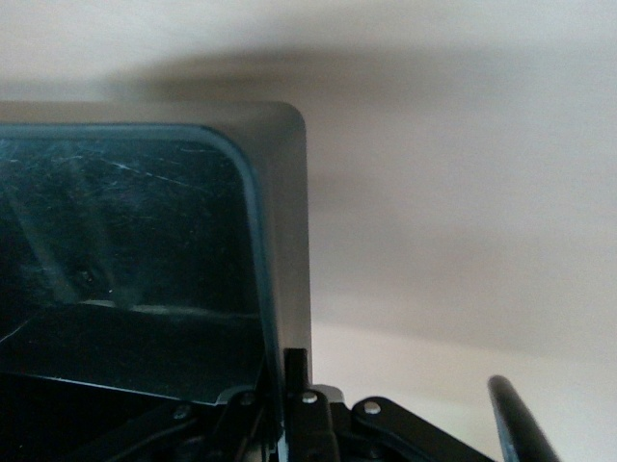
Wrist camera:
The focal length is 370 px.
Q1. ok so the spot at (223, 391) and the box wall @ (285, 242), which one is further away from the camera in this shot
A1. the spot at (223, 391)

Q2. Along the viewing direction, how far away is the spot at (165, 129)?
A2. roughly 10 centimeters

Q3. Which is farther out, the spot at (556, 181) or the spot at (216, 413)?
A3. the spot at (556, 181)

